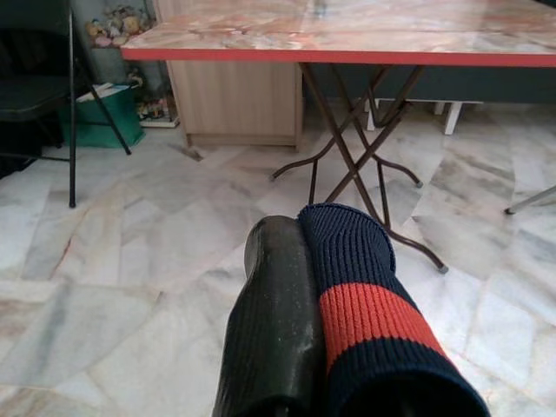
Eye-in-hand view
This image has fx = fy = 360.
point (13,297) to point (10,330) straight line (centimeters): 11.9
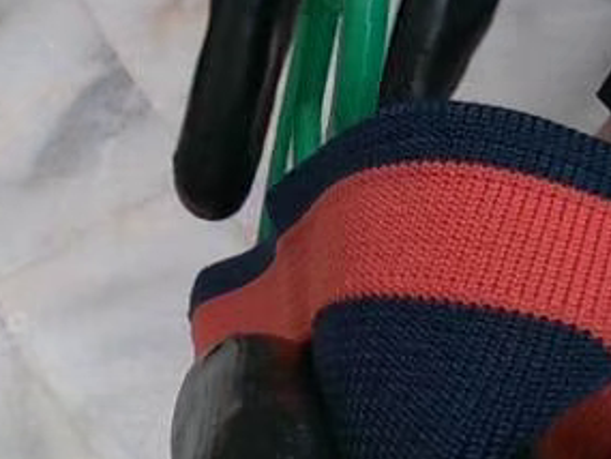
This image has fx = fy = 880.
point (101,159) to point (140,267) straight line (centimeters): 14.7
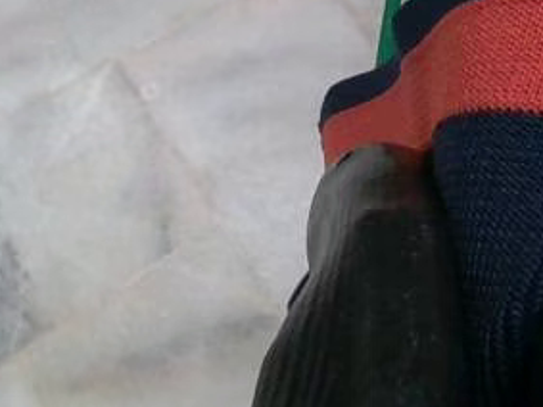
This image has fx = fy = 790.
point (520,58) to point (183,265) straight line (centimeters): 83.2
